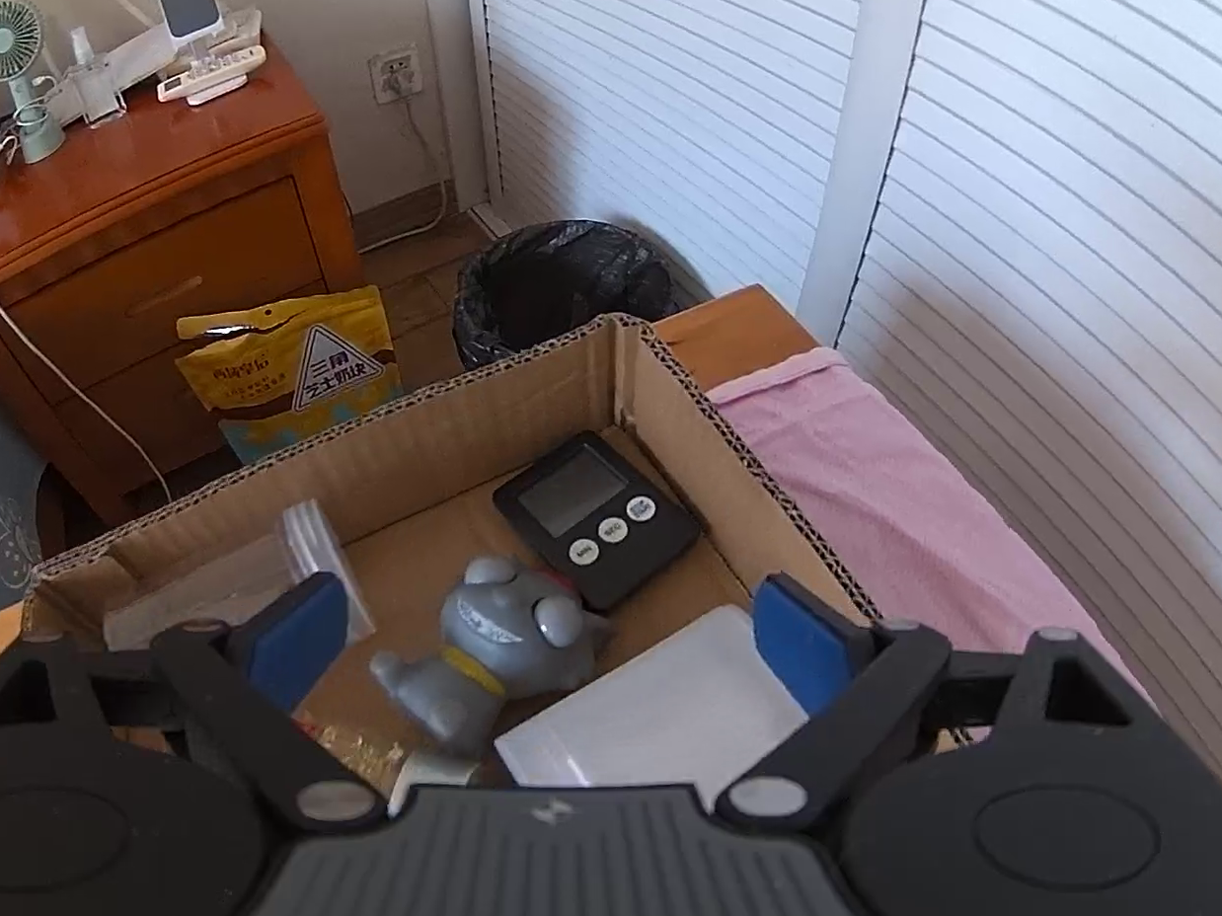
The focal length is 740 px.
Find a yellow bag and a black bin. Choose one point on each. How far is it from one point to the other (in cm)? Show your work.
Yellow bag: pixel (294, 369), depth: about 81.7 cm
Black bin: pixel (561, 290), depth: about 92.6 cm
Offset across the image: about 32.7 cm
Depth offset = 92.6 - 81.7 = 10.9 cm
Total distance = sqrt(offset across the image^2 + depth offset^2) = sqrt(32.7^2 + 10.9^2) = 34.5 cm
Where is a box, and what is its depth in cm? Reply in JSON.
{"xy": [462, 428], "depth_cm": 27.3}
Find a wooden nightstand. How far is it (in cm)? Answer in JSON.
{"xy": [146, 241], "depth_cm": 66.8}
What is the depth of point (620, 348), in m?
0.282
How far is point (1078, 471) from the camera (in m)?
0.421
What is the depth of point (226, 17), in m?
0.817
